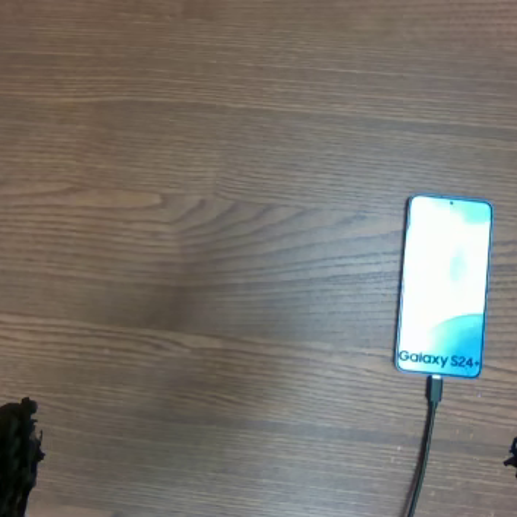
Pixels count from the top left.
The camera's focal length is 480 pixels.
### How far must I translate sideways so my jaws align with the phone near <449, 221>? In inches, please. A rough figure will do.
right 6 in

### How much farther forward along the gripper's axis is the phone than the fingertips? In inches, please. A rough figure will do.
13 in

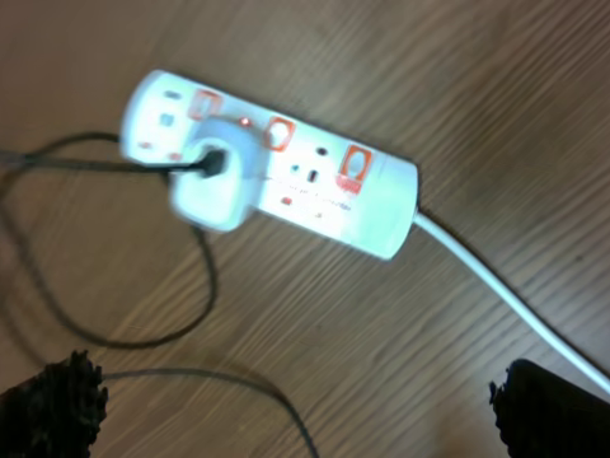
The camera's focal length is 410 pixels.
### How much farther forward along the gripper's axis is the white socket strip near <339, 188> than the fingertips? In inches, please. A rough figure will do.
7 in

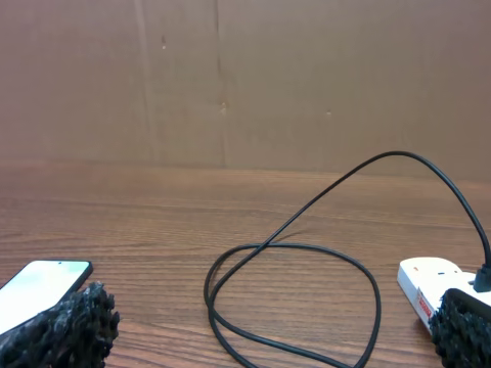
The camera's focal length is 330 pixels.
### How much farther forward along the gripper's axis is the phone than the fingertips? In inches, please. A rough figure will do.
8 in

